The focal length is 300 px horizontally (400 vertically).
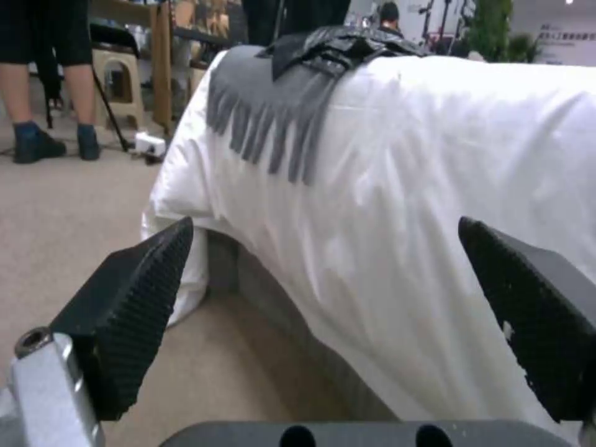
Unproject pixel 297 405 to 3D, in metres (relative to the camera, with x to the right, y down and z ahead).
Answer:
(-0.005, 0.301, 0.658)

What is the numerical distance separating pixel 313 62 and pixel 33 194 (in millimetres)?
1367

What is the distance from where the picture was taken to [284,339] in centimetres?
80.8

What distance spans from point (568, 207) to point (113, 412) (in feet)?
0.957

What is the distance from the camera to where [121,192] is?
4.536 ft

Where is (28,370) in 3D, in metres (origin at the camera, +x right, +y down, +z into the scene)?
(-0.056, 0.023, 0.062)

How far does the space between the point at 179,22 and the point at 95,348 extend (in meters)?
2.066

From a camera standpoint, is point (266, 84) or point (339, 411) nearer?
point (266, 84)

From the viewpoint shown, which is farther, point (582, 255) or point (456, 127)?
point (456, 127)

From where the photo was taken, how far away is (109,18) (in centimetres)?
220.8

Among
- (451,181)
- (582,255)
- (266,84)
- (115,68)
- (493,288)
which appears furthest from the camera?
(115,68)

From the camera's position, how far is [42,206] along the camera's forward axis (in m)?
1.166

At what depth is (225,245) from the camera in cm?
84.8

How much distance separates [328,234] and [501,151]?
0.674 ft

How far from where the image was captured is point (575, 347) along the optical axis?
0.238 feet

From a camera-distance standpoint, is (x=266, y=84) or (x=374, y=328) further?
(x=266, y=84)

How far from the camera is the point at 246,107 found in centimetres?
54.7

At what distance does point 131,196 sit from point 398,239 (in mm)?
1358

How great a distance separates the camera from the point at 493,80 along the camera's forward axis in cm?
27.4

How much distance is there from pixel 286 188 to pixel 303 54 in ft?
0.522

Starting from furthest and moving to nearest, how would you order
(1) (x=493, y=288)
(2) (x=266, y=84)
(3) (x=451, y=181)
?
1. (2) (x=266, y=84)
2. (3) (x=451, y=181)
3. (1) (x=493, y=288)

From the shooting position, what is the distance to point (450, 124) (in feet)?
0.960

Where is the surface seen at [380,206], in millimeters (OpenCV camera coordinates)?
(91, -13, 341)
